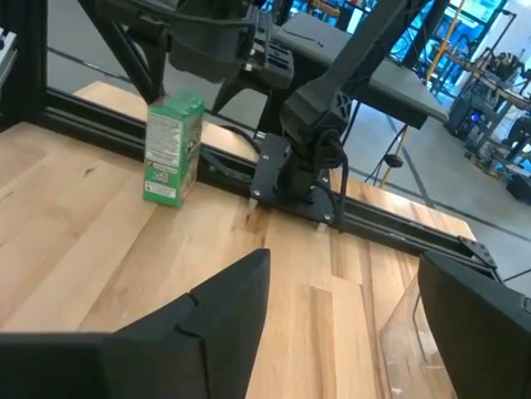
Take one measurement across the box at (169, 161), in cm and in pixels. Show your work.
Real span ≈ 13.2 cm
Endpoints: (165, 204), (178, 92)
Span in the image = √((178 − 165)² + (204 − 92)²) = 113 px
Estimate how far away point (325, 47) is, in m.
0.880
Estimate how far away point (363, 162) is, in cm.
291.4
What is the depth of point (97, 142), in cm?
47.0
